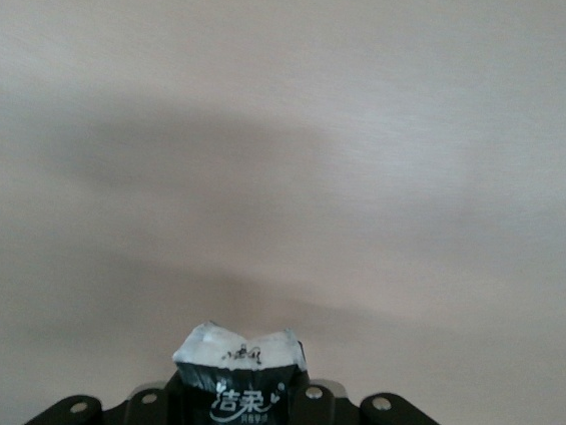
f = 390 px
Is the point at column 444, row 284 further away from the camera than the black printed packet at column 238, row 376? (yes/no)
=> yes
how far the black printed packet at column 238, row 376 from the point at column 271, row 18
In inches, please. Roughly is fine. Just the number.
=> 6
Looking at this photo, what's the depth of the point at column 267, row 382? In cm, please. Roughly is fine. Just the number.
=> 12
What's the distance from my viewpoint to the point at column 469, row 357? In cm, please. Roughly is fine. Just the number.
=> 20
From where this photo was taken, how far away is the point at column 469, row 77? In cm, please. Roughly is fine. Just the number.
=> 18
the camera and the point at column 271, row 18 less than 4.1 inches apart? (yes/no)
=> no
